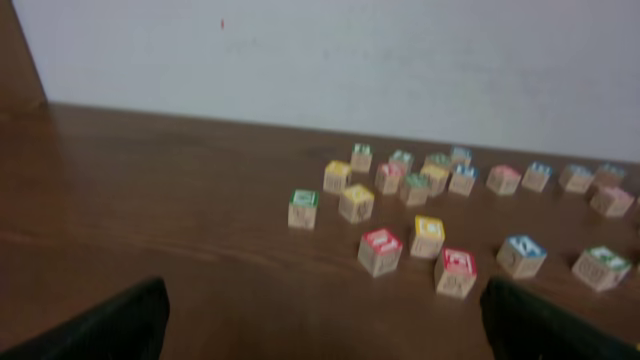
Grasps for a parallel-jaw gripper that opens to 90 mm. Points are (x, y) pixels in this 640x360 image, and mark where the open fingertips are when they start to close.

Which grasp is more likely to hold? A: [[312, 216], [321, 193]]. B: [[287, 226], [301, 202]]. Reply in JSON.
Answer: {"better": "B", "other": "finger_hits_object"}

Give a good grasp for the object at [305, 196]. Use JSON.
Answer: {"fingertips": [[281, 212], [325, 218]]}

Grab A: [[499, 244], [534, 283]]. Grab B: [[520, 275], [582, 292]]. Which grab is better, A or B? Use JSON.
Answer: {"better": "A", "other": "finger_hits_object"}

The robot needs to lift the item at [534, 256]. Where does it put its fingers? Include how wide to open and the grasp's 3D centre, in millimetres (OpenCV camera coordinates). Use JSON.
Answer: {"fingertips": [[489, 248], [547, 278]], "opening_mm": 59, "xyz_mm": [206, 86, 340]}

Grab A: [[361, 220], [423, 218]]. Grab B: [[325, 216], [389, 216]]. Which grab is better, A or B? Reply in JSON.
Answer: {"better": "B", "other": "finger_hits_object"}

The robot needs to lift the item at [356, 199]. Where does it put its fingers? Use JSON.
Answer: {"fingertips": [[337, 201], [373, 218]]}

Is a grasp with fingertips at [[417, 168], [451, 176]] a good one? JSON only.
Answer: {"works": false, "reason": "finger_hits_object"}

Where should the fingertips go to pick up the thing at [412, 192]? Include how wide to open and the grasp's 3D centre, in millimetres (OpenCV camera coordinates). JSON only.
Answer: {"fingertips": [[414, 172], [445, 201]], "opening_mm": 77, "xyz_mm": [151, 7, 460]}

